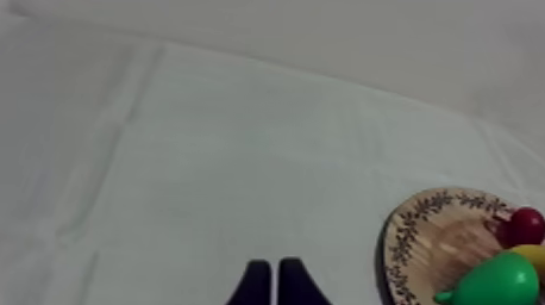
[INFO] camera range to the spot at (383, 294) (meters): 0.371
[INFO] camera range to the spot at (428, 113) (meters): 0.704
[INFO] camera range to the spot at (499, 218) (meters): 0.512
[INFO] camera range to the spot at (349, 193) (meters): 0.474
